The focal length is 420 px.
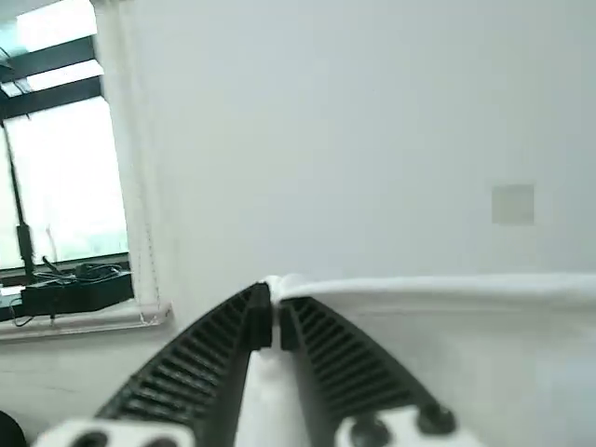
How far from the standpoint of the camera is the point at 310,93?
67.1cm

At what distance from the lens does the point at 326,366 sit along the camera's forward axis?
0.097m

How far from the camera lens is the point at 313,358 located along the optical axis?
0.327ft

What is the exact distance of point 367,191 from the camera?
2.160ft

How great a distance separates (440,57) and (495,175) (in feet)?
0.649

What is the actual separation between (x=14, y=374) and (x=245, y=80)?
2.189ft

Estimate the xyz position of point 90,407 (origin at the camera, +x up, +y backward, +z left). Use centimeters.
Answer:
(-32.0, -73.8, 35.9)

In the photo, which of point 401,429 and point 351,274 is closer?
point 401,429

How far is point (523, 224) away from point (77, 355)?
0.762 meters

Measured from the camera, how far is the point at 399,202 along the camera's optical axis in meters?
0.651

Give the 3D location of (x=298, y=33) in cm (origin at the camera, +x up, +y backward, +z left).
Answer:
(30.3, -67.0, -0.4)

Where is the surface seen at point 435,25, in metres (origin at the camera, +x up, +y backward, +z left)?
(0.301, -0.639, -0.211)

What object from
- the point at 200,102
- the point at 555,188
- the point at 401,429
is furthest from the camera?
the point at 200,102

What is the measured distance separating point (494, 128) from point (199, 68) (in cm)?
47.2

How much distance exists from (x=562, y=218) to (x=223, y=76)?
0.563 m

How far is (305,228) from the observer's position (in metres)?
0.671

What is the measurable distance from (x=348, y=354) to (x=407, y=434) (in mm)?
30

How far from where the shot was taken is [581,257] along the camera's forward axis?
0.608 metres

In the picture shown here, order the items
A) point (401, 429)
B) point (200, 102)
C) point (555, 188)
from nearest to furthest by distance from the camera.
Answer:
1. point (401, 429)
2. point (555, 188)
3. point (200, 102)

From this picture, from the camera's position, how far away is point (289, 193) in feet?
2.216

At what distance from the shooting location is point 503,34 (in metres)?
0.625

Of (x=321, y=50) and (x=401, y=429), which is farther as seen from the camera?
(x=321, y=50)
